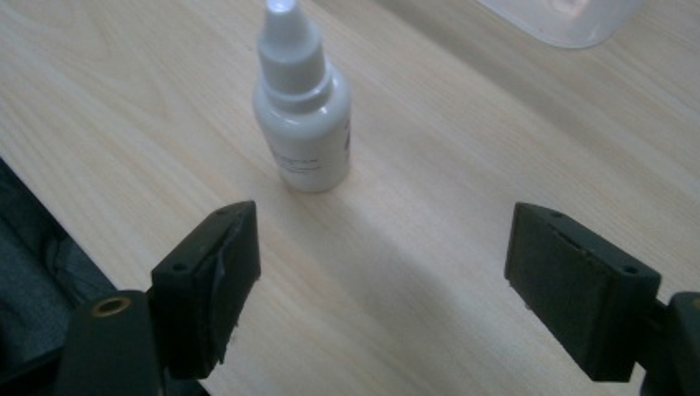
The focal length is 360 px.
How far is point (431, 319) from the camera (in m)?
0.137
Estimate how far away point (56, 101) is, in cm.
16.5
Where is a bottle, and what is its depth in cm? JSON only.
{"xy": [301, 124], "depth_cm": 10.5}
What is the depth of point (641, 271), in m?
0.064
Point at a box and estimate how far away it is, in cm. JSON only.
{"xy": [568, 18], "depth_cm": 17.9}
